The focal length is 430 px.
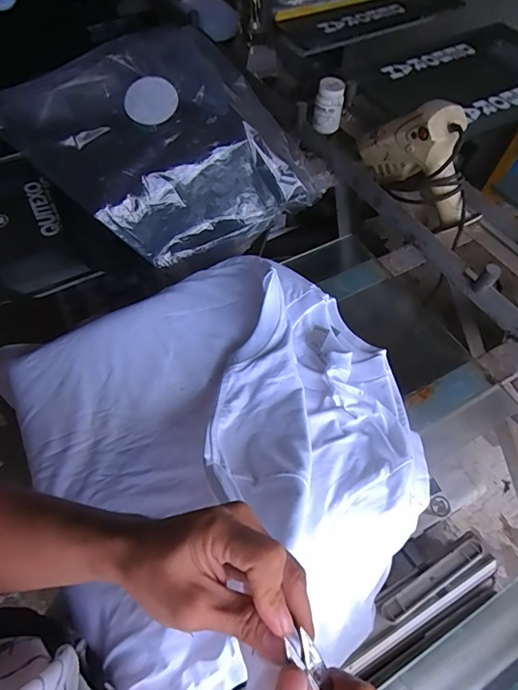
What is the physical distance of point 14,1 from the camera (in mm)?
1540

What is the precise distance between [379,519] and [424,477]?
7.9 centimetres

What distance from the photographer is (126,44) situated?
0.808m

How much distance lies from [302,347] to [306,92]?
0.782m

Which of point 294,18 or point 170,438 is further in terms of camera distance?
point 294,18

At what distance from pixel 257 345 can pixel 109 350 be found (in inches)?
8.73

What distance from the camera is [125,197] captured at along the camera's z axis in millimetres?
701

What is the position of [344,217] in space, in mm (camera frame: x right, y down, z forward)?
(297, -445, 1492)

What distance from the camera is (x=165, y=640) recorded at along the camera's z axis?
0.419 meters

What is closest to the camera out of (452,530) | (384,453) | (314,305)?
(384,453)

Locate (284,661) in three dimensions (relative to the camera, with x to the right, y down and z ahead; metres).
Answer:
(0.013, 0.163, 0.221)

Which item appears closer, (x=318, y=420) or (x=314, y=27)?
(x=318, y=420)

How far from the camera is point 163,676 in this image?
0.411 m

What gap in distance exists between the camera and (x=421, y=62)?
4.171 ft

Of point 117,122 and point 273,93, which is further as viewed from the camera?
point 273,93

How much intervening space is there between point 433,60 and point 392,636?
1.510 m

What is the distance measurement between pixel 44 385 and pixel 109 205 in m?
0.300

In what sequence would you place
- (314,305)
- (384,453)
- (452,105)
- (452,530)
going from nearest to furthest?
(384,453), (314,305), (452,105), (452,530)

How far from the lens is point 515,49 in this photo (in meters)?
1.281

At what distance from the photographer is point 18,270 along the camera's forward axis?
2.547 feet

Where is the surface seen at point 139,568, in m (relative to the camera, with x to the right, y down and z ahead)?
(-0.071, 0.132, 0.253)

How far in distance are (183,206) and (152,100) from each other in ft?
0.625

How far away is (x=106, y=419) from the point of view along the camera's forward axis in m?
0.570
